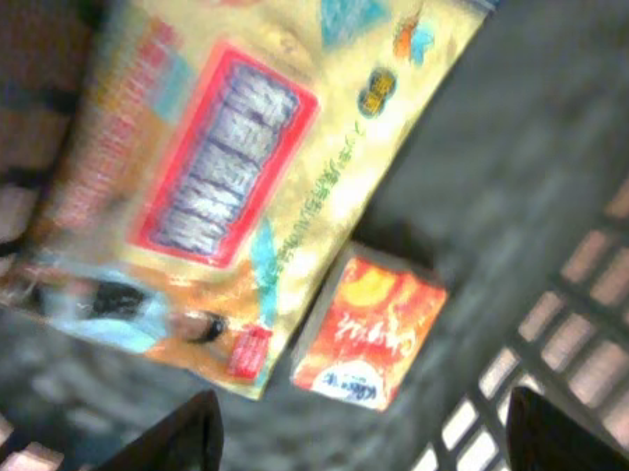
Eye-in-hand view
planar fingertip move to the packet near <256, 98> (centimetres):
left: 4.4 and up: 4.8
the packet near <256, 98> depth (from camera) (centimetres):
17.9
